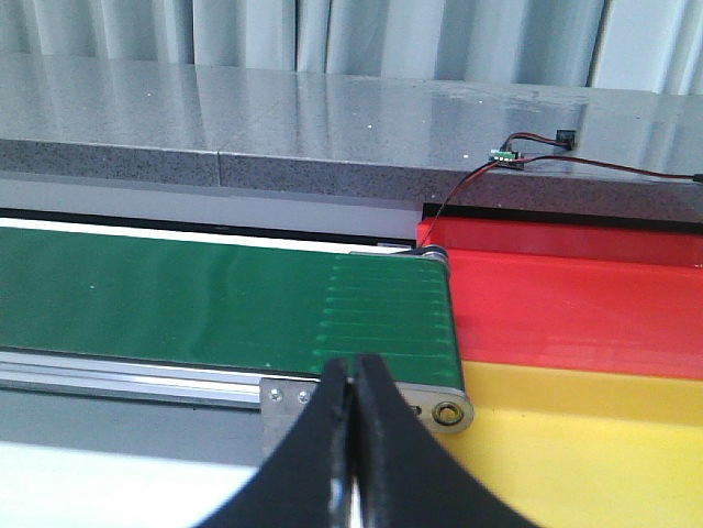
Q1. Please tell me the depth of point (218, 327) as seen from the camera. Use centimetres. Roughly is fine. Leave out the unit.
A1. 33

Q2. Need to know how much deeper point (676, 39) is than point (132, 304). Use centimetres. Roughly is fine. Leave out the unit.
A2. 67

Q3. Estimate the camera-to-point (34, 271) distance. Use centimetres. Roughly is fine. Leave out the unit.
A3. 38

